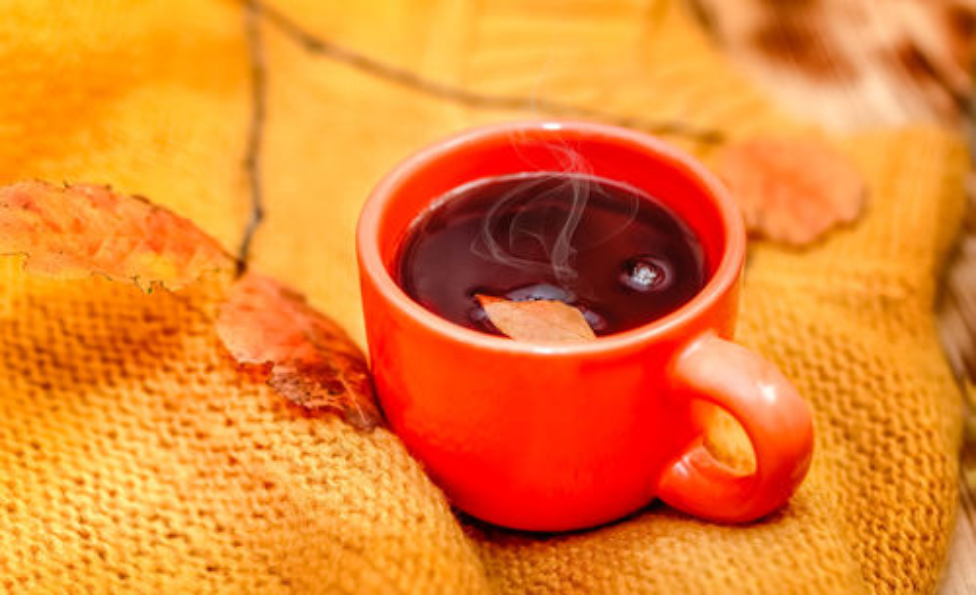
- width of the mug handle @ [760, 424]?
- 31 millimetres
- The red ceramic mug @ [588, 389]: how wide?
- 88 millimetres
- How far does the mug handle @ [760, 424] lie from the point of view of this shot?
- 327 millimetres
- What is the true length of the mug rim @ [512, 346], not its size in pixels?
- 84 millimetres
- Next, the distance between the red ceramic mug @ [588, 389] and the orange leaf @ [297, 350].
- 86 millimetres
